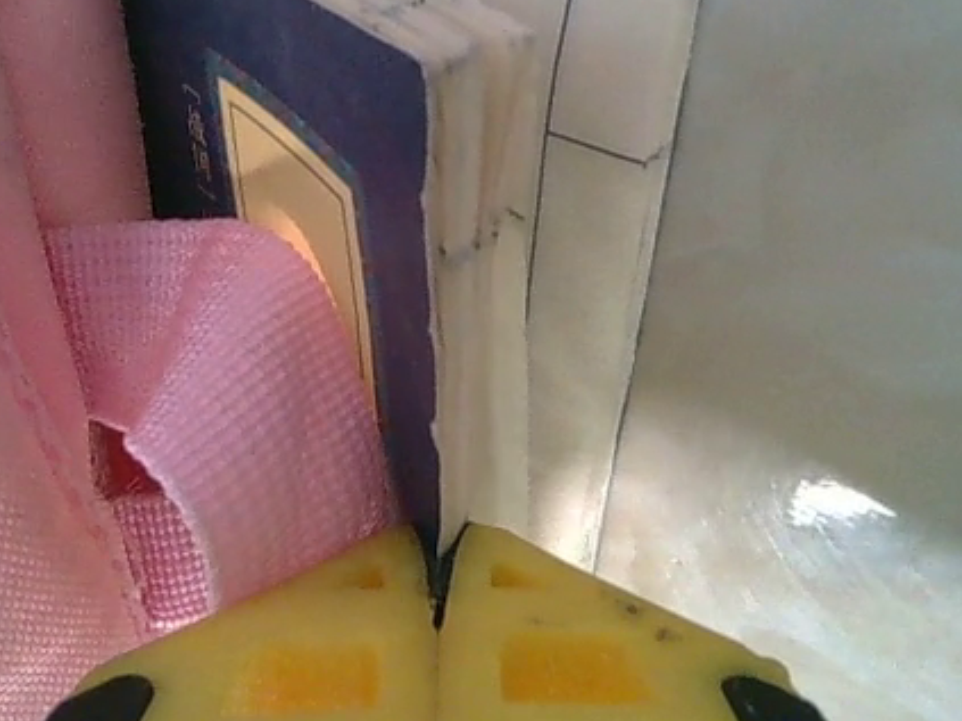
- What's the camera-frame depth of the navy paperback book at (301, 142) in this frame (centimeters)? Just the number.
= 9.0
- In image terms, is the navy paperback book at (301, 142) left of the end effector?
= Yes.
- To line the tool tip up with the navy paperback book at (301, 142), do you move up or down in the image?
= up
